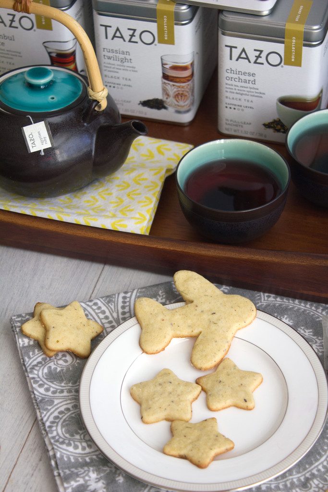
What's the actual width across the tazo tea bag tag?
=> ~2.9 cm
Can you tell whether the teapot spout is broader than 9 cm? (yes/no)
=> no
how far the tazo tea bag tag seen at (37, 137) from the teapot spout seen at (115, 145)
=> ~7.7 cm
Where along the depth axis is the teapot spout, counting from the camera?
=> ~87.1 cm
